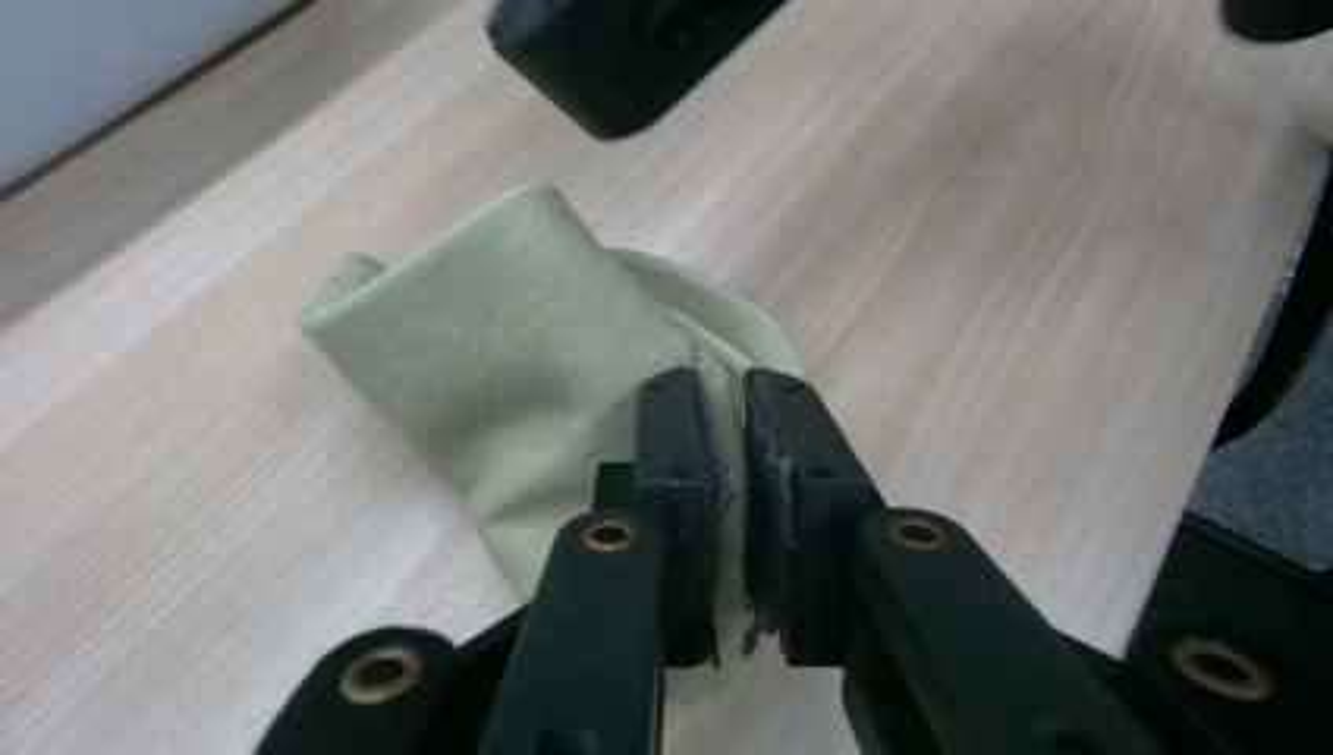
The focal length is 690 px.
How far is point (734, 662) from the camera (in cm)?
11.1
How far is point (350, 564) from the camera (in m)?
0.13
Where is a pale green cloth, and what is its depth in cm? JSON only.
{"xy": [498, 338], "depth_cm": 9.1}
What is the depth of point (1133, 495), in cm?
13.4
